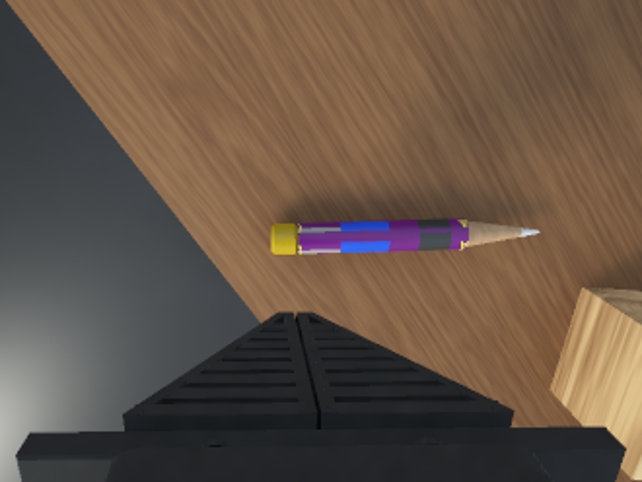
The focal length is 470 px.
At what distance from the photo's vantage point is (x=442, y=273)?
16.7cm

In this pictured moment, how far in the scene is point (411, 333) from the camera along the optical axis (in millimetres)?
173

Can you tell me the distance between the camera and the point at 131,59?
0.441 ft

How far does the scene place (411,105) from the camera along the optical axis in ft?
0.486

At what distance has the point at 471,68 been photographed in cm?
14.7

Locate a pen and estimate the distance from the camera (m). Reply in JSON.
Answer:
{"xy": [388, 236], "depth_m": 0.150}

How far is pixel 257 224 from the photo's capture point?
0.155 m

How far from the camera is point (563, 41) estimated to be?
0.147 meters

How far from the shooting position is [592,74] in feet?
0.496
